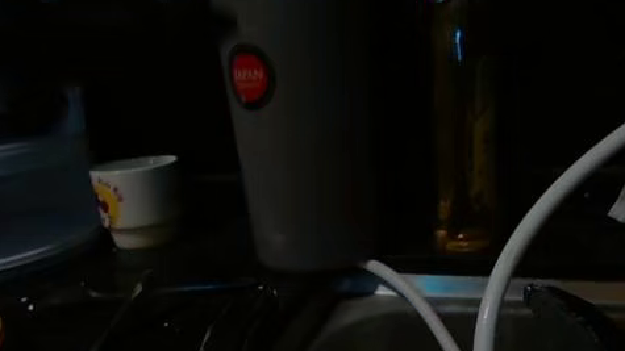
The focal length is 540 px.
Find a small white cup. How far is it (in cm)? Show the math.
Location: (136, 188)
Edges: (99, 208), (177, 197)
Apparent size = √((177 − 99)² + (208 − 197)²) = 79 px
Actual size ≈ 7.3 cm
Distance from the camera = focal length × actual size ÷ apparent size = 540 × 7.3 ÷ 79 = 49.9 cm
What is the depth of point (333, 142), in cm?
40.6
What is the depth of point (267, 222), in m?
0.44
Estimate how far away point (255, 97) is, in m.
0.40
